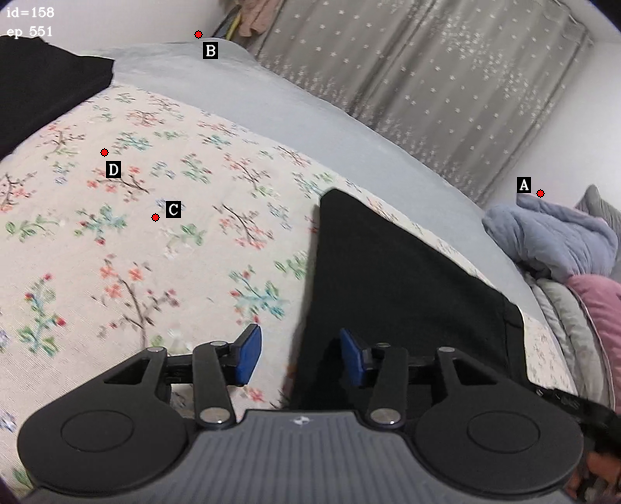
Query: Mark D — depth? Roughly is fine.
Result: Looks like 0.2 m.
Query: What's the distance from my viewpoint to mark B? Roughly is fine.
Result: Maybe 1.4 m.
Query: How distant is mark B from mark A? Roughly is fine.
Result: I get 2.5 m.
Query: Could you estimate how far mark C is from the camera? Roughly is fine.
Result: Maybe 0.2 m.
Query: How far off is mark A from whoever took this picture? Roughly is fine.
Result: 1.4 m, roughly.
